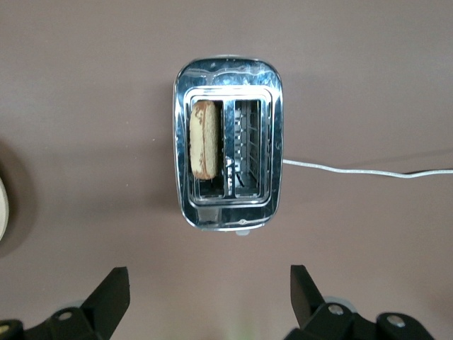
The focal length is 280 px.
Operator: Does the TCP fall short of the toaster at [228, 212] after 60 centimeters along its heading? (Y/N)
Robot: N
Operator: Does the toaster lie on the left-hand or right-hand side of the gripper?
Robot: right
